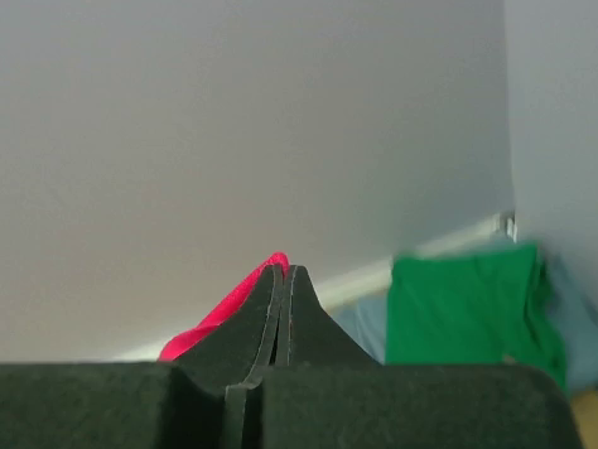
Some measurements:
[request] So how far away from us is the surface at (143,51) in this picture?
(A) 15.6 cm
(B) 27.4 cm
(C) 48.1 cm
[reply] (C)
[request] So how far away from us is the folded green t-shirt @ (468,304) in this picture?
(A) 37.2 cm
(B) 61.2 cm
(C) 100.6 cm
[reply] (B)
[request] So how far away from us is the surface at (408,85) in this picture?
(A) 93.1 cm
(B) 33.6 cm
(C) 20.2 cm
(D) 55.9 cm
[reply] (D)
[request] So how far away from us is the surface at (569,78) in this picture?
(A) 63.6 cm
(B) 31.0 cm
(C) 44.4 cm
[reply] (C)
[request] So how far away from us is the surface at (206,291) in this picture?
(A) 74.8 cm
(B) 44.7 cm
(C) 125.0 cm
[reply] (A)
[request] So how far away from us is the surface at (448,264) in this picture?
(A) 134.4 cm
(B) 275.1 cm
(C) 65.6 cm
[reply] (C)
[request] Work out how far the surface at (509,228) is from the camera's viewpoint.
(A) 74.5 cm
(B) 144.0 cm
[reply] (A)
